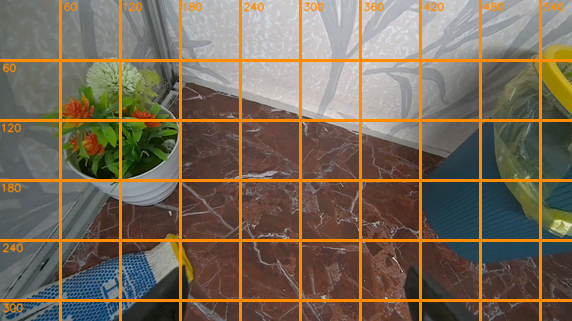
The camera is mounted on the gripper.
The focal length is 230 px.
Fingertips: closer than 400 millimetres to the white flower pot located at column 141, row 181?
yes
